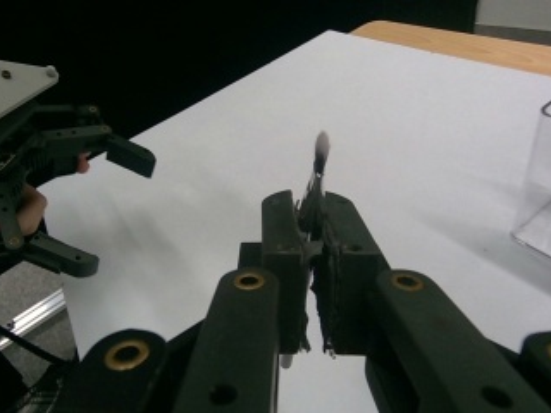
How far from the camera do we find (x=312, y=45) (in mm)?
580

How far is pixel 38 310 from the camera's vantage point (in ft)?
3.879

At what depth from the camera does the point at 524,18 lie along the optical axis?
1570 millimetres

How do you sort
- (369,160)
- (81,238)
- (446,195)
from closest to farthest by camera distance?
(446,195), (369,160), (81,238)

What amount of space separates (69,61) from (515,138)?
836 mm

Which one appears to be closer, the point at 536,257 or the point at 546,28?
the point at 536,257

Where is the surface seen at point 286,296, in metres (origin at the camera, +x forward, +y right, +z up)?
(0.079, 0.002, -0.019)

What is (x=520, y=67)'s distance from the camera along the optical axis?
17.28 inches

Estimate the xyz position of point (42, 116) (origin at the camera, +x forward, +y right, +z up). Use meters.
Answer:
(0.267, -0.169, 0.066)

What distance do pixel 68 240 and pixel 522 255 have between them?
40.4 centimetres

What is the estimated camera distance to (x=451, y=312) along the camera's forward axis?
61mm

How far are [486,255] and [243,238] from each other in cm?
18.6

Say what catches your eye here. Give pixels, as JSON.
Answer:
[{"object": "brush", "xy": [317, 176]}]

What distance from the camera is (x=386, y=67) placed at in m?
0.475

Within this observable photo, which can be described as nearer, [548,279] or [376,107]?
[548,279]

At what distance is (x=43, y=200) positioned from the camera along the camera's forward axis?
280 mm

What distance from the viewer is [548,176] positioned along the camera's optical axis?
0.694 ft

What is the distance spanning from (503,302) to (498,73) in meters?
0.287
